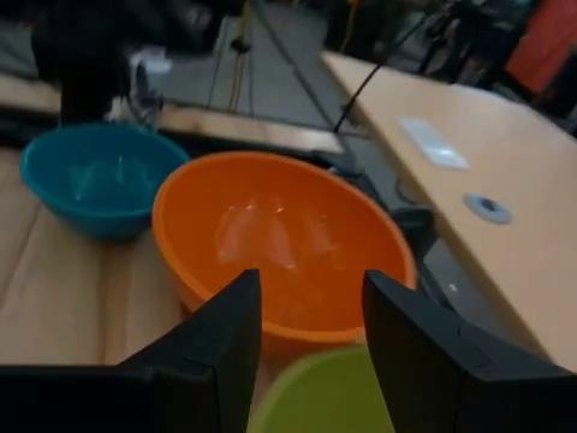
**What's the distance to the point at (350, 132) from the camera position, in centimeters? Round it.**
Around 75 cm.

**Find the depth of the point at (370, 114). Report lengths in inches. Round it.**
Around 31 in.

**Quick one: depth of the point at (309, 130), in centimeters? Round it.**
Around 72 cm.

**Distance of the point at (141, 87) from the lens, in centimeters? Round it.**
Around 50 cm.

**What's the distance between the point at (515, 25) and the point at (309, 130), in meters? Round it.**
Around 3.98 m.

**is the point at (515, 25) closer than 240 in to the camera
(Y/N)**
Y.

